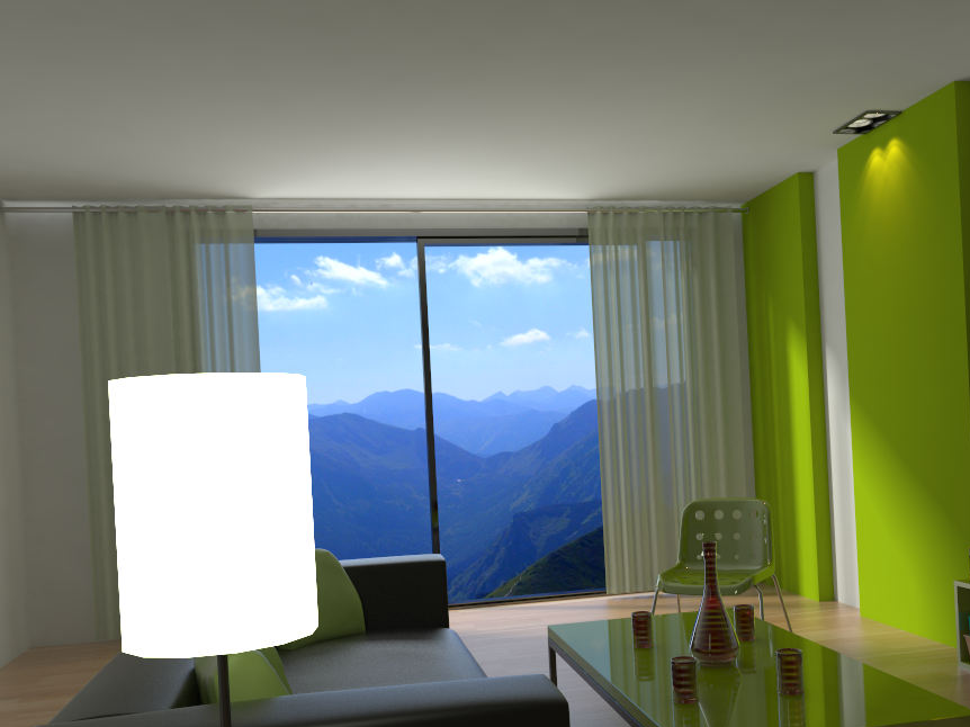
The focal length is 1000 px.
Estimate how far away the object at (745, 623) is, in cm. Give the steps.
Endpoints: (743, 604), (745, 642)
Physical size ~ 13.8 cm
Size in the image = sqrt((745 - 743)**2 + (642 - 604)**2) = 38 px
Distance from the camera = focal length * physical size / size in the image = 1000 * 13.8 / 38 = 363.2 cm
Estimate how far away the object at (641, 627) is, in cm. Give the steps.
Endpoints: (641, 611), (643, 648)
Physical size ~ 13.5 cm
Size in the image = sqrt((643 - 641)**2 + (648 - 611)**2) = 37 px
Distance from the camera = focal length * physical size / size in the image = 1000 * 13.5 / 37 = 364.9 cm
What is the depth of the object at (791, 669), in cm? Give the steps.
Endpoints: (788, 647), (791, 696)
Physical size ~ 13.9 cm
Size in the image = sqrt((791 - 788)**2 + (696 - 647)**2) = 49 px
Distance from the camera = focal length * physical size / size in the image = 1000 * 13.9 / 49 = 283.7 cm
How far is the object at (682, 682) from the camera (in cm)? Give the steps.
Endpoints: (683, 655), (684, 704)
Physical size ~ 13.9 cm
Size in the image = sqrt((684 - 683)**2 + (704 - 655)**2) = 49 px
Distance from the camera = focal length * physical size / size in the image = 1000 * 13.9 / 49 = 283.7 cm
